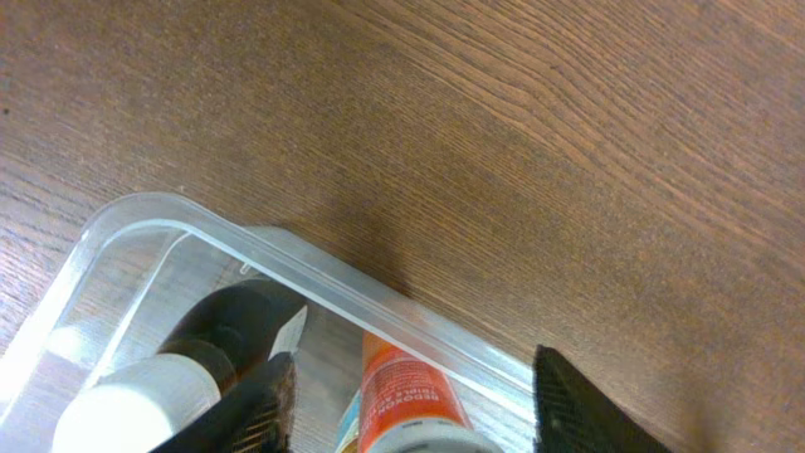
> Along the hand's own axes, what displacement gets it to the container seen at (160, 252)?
11.9 cm to the left, then 2.5 cm down, then 10.5 cm forward
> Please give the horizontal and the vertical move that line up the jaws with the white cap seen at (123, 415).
6.0 cm to the left, then 0.4 cm down
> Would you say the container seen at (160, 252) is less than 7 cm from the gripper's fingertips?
no
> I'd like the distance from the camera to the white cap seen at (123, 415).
8.9 cm
